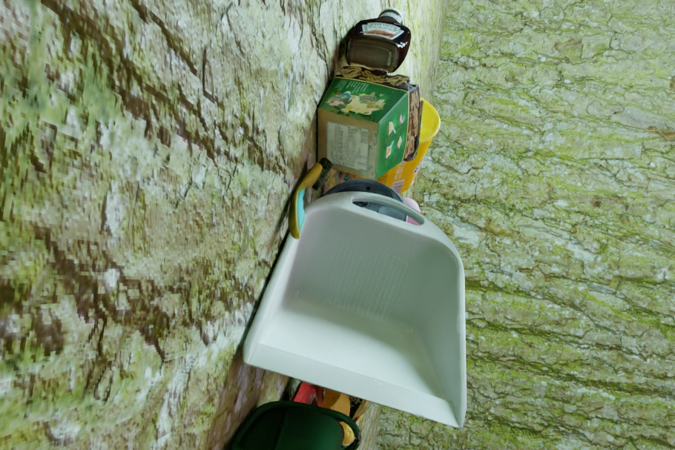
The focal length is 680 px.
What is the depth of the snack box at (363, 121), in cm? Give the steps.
Endpoints: (363, 67), (363, 178)
Physical span ≈ 13.7 cm
Span in pixels = 178 - 67 = 111 px
Distance from the camera = focal length * physical span / span in pixels = 680 * 13.7 / 111 = 83.9 cm
